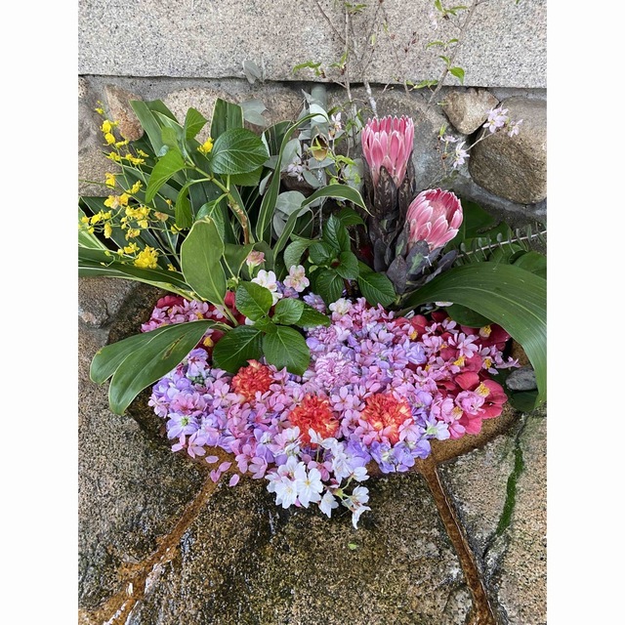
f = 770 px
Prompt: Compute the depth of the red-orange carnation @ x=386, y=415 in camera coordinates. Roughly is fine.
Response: Maybe 98 cm.

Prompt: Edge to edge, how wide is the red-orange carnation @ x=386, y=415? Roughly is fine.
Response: About 5 cm, judging by the image.

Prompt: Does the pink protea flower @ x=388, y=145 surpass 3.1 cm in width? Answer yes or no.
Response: yes

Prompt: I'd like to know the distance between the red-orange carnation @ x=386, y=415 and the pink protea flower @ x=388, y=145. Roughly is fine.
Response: Around 35 cm, point to point.

